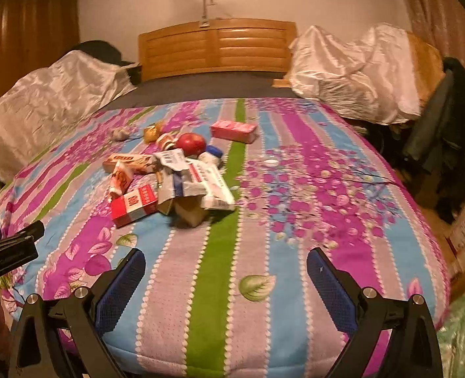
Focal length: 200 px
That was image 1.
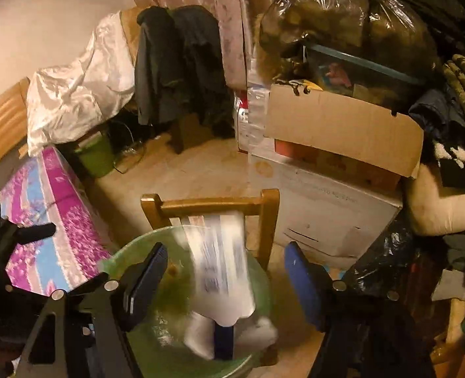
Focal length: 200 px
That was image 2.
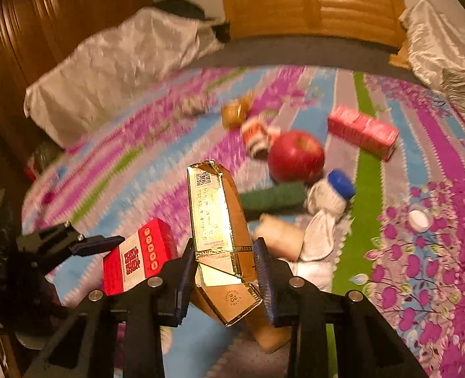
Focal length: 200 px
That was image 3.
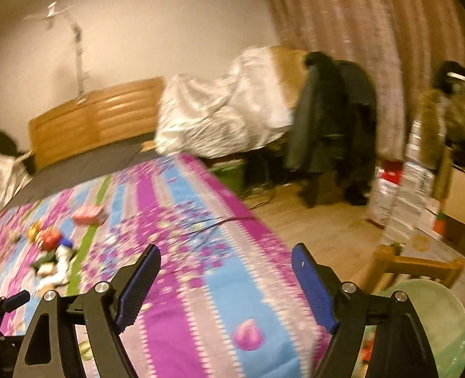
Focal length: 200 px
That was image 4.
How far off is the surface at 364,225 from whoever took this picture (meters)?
1.128
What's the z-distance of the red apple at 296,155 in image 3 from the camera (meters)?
0.238
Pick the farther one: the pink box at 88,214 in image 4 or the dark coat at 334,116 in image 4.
dark coat
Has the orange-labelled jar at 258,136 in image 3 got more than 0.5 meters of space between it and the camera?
No.
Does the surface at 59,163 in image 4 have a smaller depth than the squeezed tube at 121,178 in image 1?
No.
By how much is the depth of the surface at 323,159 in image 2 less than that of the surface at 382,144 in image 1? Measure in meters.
0.632
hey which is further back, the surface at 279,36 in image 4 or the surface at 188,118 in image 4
surface at 279,36 in image 4
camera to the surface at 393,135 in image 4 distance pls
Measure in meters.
0.842
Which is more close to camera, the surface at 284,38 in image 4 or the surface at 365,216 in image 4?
surface at 365,216 in image 4
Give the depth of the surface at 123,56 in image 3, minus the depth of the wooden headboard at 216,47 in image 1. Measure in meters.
-0.479
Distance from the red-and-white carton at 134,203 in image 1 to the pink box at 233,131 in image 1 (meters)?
0.338
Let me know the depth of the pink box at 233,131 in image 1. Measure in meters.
0.552
